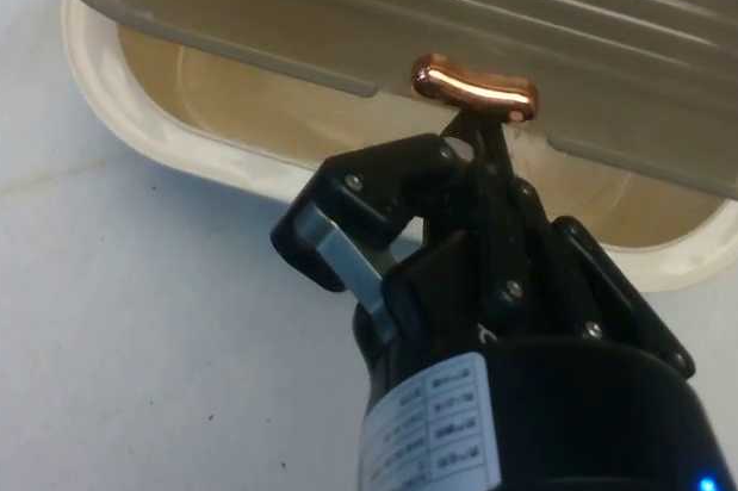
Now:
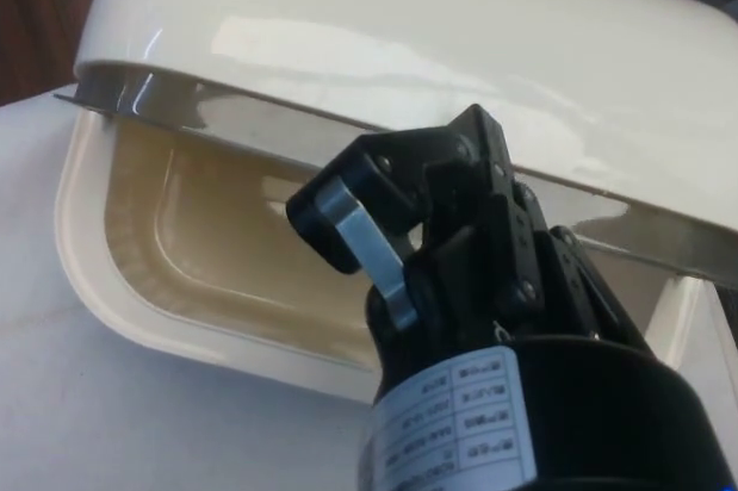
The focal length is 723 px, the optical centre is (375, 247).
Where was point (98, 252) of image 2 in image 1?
[109, 55]
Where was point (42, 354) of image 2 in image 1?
[61, 215]
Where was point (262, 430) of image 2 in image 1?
[297, 305]
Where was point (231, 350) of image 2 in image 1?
[259, 174]
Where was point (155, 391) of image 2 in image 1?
[182, 258]
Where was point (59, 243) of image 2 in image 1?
[65, 44]
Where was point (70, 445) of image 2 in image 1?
[93, 313]
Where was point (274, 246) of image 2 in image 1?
[310, 101]
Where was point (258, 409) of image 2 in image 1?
[292, 281]
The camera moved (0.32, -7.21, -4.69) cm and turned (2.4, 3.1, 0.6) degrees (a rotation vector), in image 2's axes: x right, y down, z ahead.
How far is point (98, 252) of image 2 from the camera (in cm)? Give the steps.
Same point in image 1: (109, 55)
Lens distortion: small
With the camera's turn undone = (109, 55) rotated by (-2.4, -3.1, -0.6) degrees = (65, 86)
Shift in y = 86 - 252 = -166 px
Pixels from centre = 86 - 247 = -161 px
Depth = (focal length × move down - pixels from centre × move ahead) / shift = (723 × (-7.21) - (-161) × (-4.69)) / (-166) = (-5212.83 - 755.09) / (-166) = -5967.92 / (-166) = 36.0 cm
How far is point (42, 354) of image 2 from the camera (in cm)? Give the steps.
Same point in image 1: (61, 215)
Lens distortion: small
With the camera's turn undone = (61, 215) rotated by (-2.4, -3.1, -0.6) degrees = (13, 248)
Shift in y = 248 - 354 = -106 px
Pixels from centre = 248 - 247 = 1 px
Depth = (focal length × move down - pixels from centre × move ahead) / shift = (723 × (-7.21) - 1 × (-4.69)) / (-106) = (-5212.83 - (-4.69)) / (-106) = -5208.14 / (-106) = 49.1 cm
